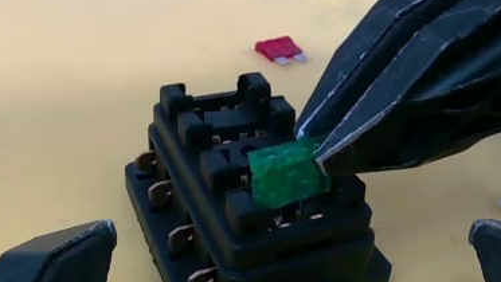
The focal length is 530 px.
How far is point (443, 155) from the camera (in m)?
0.102
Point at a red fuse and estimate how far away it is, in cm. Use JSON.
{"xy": [280, 50], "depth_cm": 23.8}
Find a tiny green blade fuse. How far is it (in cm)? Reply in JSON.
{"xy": [286, 173], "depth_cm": 10.3}
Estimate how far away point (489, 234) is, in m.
0.097
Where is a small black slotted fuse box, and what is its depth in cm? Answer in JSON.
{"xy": [267, 277], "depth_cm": 11.0}
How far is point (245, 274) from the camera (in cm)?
10.9
